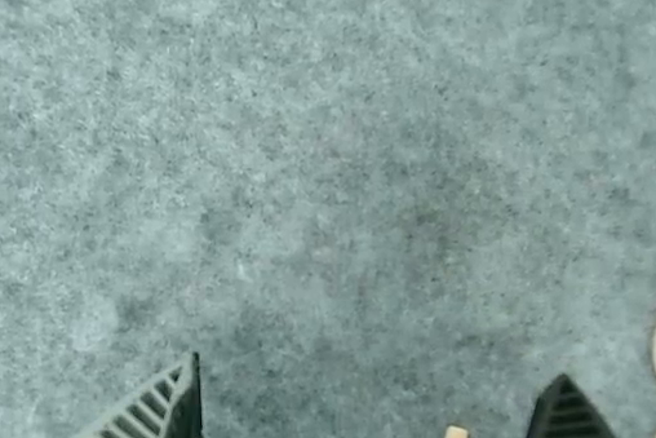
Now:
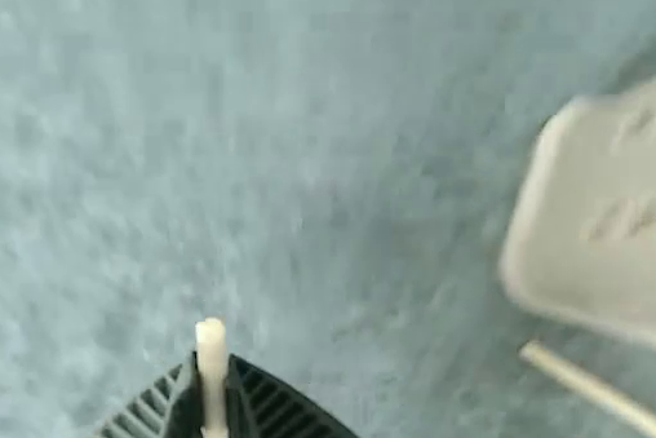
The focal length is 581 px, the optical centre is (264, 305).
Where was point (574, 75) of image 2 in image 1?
out of view
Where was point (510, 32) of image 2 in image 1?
out of view
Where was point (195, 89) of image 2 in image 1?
out of view
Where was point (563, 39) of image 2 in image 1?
out of view
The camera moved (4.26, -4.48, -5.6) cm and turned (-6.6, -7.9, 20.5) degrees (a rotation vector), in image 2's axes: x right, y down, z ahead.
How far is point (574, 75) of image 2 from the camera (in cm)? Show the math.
Match in image 1: out of view, so can't triangulate
Depth by eye ≈ 19.7 cm
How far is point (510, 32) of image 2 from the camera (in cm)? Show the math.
Match in image 1: out of view, so can't triangulate
Depth by eye ≈ 19.3 cm
